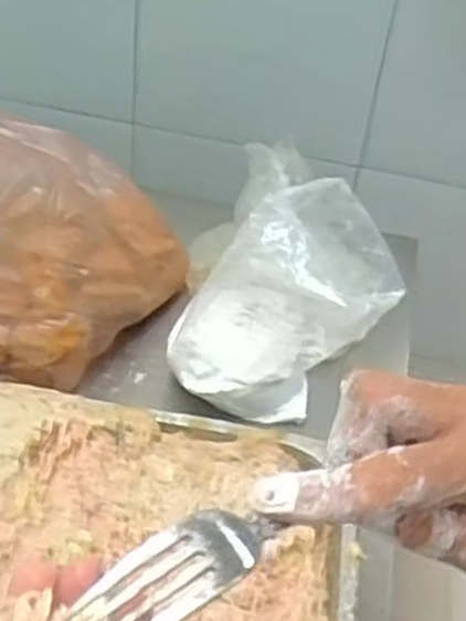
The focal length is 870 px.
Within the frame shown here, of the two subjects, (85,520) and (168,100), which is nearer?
(85,520)

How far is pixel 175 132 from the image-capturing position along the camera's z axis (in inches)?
66.99

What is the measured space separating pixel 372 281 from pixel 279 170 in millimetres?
194

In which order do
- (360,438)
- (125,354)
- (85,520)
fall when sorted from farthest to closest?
(125,354) → (85,520) → (360,438)

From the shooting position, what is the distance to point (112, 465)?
0.717 metres

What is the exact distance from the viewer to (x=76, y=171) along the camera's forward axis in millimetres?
892

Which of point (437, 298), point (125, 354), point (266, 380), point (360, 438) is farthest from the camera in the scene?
point (437, 298)

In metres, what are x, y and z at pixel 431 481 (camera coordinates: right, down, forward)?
(0.065, 0.056, 0.291)

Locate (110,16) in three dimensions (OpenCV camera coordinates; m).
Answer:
(-0.227, -0.547, 1.587)

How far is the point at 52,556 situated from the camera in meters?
0.625

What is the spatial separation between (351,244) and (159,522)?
29.0cm

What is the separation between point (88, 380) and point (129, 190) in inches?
8.25

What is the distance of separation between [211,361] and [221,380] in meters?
0.021

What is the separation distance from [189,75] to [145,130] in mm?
146

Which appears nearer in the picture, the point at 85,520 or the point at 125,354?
the point at 85,520

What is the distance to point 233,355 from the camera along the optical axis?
2.619 feet

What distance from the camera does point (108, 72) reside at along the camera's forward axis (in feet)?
5.461

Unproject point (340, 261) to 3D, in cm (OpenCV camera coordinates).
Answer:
(9.6, -4.4, 77.8)

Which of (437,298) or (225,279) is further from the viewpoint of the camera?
(437,298)

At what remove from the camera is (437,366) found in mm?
1967

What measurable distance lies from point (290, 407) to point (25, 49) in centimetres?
110.7

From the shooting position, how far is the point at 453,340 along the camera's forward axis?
197.1 centimetres

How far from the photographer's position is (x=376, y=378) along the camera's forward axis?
1.053ft
